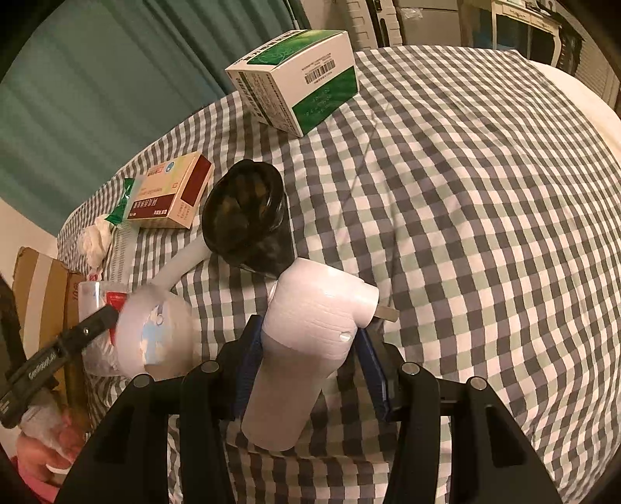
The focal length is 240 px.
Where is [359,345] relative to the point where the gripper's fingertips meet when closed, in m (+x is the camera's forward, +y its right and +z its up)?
(-0.035, 0.019, 0.000)

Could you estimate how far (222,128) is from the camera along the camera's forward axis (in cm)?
23.5

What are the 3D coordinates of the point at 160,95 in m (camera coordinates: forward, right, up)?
(0.957, -0.891, 0.977)

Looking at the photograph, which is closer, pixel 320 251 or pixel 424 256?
pixel 424 256

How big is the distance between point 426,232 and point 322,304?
0.255 feet

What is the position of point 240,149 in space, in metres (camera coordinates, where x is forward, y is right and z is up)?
(0.211, -0.070, 0.109)

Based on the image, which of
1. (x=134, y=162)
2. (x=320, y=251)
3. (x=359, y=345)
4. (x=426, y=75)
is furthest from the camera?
(x=134, y=162)

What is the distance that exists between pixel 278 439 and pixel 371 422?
0.048 metres

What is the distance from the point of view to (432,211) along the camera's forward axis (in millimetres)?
128

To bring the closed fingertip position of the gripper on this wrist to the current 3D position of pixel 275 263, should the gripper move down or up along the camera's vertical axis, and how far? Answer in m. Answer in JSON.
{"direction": "up", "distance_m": 0.035}

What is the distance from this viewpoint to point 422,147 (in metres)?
0.146

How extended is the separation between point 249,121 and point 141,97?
1.242 metres

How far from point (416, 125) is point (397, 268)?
122 millimetres

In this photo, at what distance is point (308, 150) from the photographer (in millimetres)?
180

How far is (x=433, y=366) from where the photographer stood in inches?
3.93

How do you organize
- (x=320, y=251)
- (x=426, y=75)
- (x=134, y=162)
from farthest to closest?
(x=134, y=162) → (x=426, y=75) → (x=320, y=251)

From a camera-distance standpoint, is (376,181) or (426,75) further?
(426,75)

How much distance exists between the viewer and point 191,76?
3.869 ft

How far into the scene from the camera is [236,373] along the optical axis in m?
0.069

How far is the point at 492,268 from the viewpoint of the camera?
0.104 m

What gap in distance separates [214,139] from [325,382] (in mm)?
261

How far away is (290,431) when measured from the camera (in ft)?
0.317

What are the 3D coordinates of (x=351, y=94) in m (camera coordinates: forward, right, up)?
(0.188, 0.039, 0.160)

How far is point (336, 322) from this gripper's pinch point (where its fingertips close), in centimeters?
4.3

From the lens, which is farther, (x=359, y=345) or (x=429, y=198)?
(x=429, y=198)

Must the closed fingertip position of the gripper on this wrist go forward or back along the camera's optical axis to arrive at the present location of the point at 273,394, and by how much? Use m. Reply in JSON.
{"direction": "back", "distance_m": 0.036}

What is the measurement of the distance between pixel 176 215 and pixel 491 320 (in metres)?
0.239
